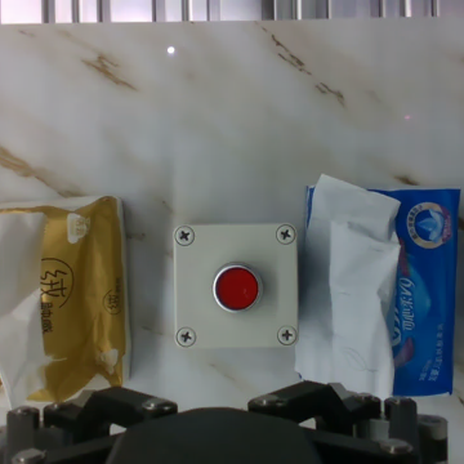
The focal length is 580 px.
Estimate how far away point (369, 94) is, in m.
0.428
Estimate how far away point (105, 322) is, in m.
0.388
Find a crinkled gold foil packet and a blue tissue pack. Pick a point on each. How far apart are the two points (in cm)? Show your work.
Crinkled gold foil packet: at (85, 335), depth: about 38.4 cm
Blue tissue pack: at (420, 317), depth: about 37.7 cm
Offset in the image plane: about 21.8 cm
Depth offset = 38.4 - 37.7 = 0.7 cm
Straight-line distance = sqrt(offset in the image plane^2 + depth offset^2) = sqrt(21.8^2 + 0.7^2) = 21.8 cm
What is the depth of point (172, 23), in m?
0.425
